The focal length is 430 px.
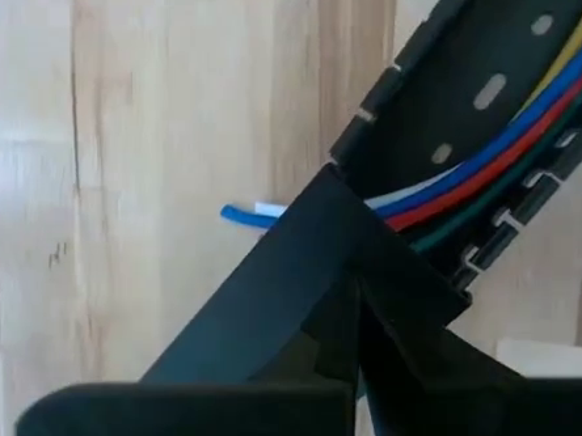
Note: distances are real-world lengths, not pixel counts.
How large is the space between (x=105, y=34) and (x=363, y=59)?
110mm

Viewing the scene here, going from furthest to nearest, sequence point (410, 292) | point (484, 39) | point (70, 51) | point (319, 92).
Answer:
point (70, 51)
point (319, 92)
point (484, 39)
point (410, 292)

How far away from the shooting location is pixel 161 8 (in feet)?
0.57

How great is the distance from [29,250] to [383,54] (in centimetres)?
18.1

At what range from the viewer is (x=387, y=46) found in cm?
15.0

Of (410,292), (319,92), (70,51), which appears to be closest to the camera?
(410,292)

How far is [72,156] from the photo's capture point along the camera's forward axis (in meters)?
0.19

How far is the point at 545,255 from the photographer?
0.470 feet

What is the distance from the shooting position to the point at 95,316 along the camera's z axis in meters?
0.20

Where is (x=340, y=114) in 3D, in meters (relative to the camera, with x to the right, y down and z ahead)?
(0.018, -0.038, 0.157)

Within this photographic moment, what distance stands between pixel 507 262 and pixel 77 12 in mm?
201

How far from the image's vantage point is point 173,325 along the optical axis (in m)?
0.19

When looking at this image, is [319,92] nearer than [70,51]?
Yes

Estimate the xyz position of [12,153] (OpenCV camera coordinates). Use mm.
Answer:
(-128, -30, 203)

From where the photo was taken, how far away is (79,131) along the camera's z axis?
0.19 metres

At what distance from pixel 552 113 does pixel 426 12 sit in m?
0.06

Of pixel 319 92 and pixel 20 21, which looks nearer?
pixel 319 92

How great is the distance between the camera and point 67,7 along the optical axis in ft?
0.61

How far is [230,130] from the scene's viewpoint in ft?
0.56

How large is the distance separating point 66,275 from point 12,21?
0.12 m

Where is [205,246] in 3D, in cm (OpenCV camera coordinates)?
(-3.5, 1.2, 17.9)

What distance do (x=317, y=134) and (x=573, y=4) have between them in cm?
9.1

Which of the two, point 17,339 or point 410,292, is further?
point 17,339
